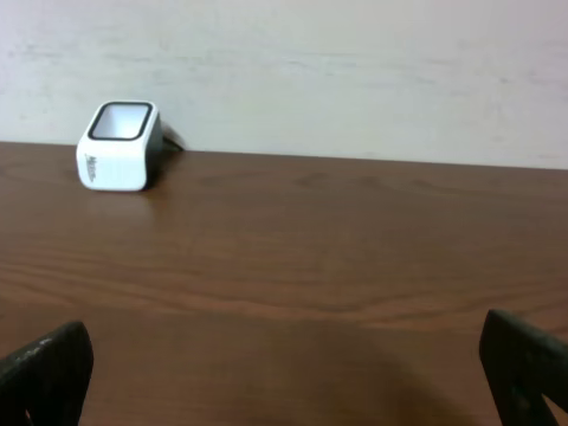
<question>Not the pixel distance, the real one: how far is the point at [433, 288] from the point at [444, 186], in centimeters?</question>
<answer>about 22.1 cm</answer>
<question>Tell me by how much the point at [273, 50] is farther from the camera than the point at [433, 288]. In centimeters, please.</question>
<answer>about 17.4 cm</answer>
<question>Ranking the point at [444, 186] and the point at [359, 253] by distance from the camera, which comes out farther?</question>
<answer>the point at [444, 186]</answer>
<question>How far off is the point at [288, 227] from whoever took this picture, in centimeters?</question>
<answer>about 43.5 cm</answer>
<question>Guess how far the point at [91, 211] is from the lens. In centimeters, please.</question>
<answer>about 45.4 cm</answer>
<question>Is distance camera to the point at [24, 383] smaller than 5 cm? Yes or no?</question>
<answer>no</answer>
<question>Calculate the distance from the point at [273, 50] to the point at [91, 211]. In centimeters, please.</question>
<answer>about 32.0 cm</answer>
